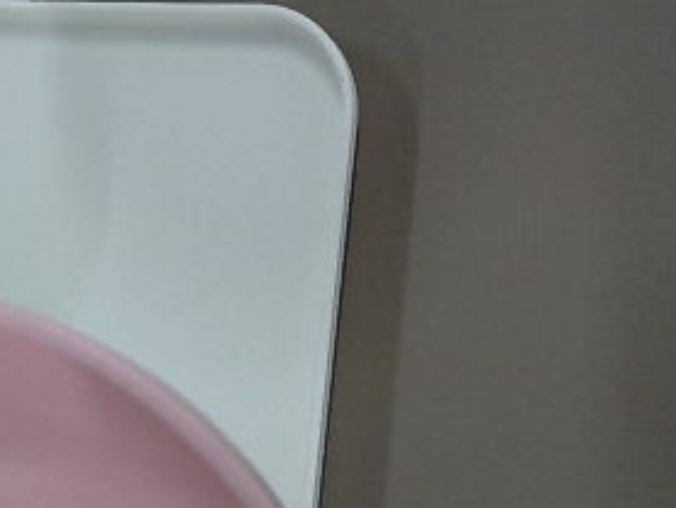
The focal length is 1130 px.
Which is the more distant of the point at (186, 421) and the point at (503, 189)? Use a full sentence.
Answer:
Of the two, the point at (186, 421) and the point at (503, 189), the farther is the point at (503, 189).
How far away from the viewer does the point at (225, 335) sit? Give it in cm. Round it. Use a full sentence.
Answer:
Relative to the camera, the point at (225, 335) sits at a depth of 37 centimetres.
Work out how far the point at (128, 423) is from the camera's viewpoint. Give it in cm. Round it. Use a full sentence.
Answer:
From the viewpoint of this photo, the point at (128, 423) is 20 centimetres away.
depth of the point at (120, 335)
Give it in cm. Round it. Use a full sentence.
Answer:
From the lens, the point at (120, 335) is about 38 centimetres away.
Camera-to-point at (352, 504) range? Give it in cm. Round it. Tell me briefly.
Answer:
The depth of the point at (352, 504) is 35 centimetres.
What's the depth of the point at (228, 328) in this frame? Give it in cm. Round it. Use a full sentence.
Answer:
From where the picture was taken, the point at (228, 328) is about 37 centimetres away.
